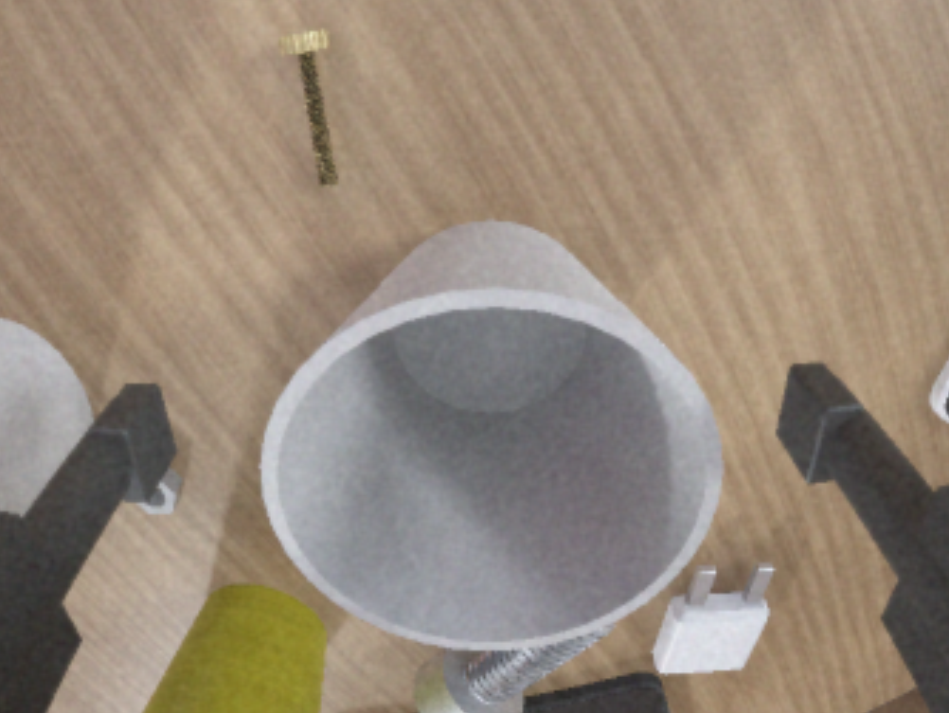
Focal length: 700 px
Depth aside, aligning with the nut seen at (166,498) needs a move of 9.8 centimeters left and 8.2 centimeters down.
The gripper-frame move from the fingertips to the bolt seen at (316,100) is 3.7 centimeters left, 4.1 centimeters up and 7.1 centimeters forward.
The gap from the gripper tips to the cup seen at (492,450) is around 7.5 centimeters.
